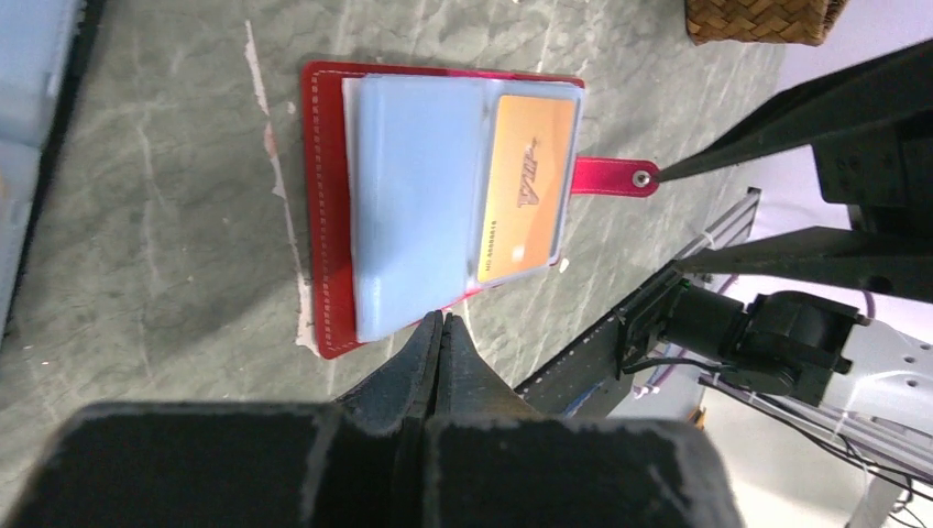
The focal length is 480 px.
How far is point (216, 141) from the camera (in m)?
0.132
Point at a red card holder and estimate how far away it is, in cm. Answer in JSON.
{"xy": [325, 127], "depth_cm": 14.9}
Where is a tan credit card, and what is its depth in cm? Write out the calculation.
Position in the image: (536, 120)
Opposite edges: (517, 272), (538, 97)
Apparent size = √((538 − 517)² + (272 − 97)²) = 176 px
Real size ≈ 8.5 cm
Depth = focal length × real size / apparent size = 480 × 8.5 / 176 = 23.2 cm
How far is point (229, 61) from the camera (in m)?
0.128
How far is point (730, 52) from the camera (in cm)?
39.8
